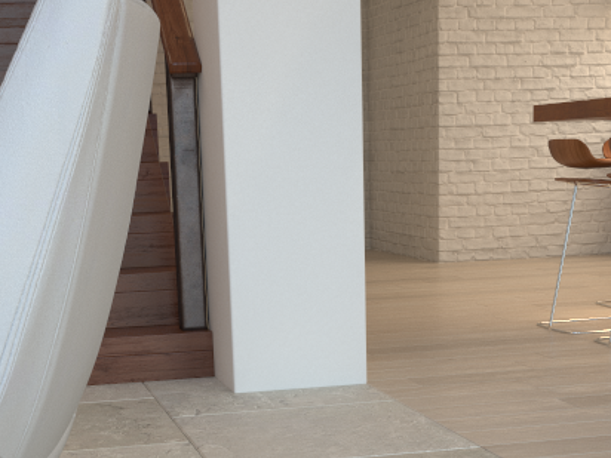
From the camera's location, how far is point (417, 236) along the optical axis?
9.28 metres

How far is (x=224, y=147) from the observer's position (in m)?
4.12

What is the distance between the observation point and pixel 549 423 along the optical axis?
11.7 feet

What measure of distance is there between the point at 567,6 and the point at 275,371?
5475mm

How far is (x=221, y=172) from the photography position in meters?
4.17

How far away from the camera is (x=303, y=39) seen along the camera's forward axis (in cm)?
416

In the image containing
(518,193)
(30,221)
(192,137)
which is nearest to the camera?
(30,221)

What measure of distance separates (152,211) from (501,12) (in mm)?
4365

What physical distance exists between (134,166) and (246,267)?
80.1 inches

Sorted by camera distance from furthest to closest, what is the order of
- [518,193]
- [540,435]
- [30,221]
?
1. [518,193]
2. [540,435]
3. [30,221]

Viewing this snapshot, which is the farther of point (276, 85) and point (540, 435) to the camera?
point (276, 85)

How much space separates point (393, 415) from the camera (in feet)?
12.2

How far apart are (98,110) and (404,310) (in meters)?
4.51

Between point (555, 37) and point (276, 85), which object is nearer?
point (276, 85)

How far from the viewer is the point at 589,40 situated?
29.7ft

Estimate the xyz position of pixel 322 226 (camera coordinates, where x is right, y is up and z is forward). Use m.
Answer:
(0.05, 0.00, 4.21)

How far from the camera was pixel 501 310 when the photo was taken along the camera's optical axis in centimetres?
615

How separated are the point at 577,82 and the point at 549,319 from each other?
362cm

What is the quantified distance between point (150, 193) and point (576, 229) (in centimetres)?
465

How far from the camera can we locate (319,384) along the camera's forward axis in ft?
13.9

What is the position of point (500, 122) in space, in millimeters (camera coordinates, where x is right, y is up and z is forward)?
(1293, 683, 8928)

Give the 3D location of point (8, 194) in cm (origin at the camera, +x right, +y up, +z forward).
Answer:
(-40, 4, 178)
